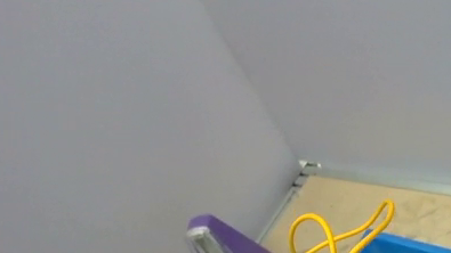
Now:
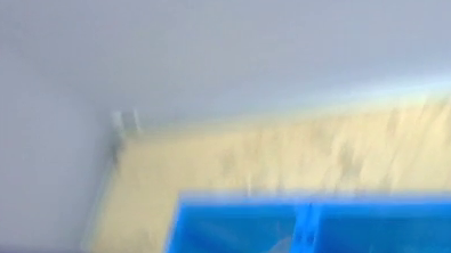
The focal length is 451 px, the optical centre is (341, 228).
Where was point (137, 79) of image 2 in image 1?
[340, 138]
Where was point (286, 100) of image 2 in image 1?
[447, 183]
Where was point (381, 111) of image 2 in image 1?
out of view
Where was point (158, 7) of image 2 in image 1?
[385, 98]
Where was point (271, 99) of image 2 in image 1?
[435, 179]
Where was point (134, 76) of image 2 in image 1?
[338, 136]
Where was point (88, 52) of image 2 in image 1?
[316, 113]
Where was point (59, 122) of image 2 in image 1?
[268, 153]
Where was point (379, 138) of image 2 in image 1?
out of view
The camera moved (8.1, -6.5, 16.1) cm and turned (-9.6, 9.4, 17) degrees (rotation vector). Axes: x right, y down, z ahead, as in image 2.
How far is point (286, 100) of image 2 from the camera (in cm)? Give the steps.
Match in image 1: (447, 183)
Lens distortion: small
Without the rotation = (447, 183) rotated by (9.6, -9.4, -17) degrees = (345, 89)
Parallax in x = 345 − 286 = 59 px
Pixels from centre = 345 − 341 = 4 px
Depth = (focal length × move right − pixels from centre × move ahead) / parallax = (451 × 8.1 − 4 × 16.1) / 59 = (3653.1 − 64.4) / 59 = 3588.7 / 59 = 60.8 cm
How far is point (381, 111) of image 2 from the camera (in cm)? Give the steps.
Match in image 1: out of view, so can't triangulate
Estimated depth ≈ 53.0 cm
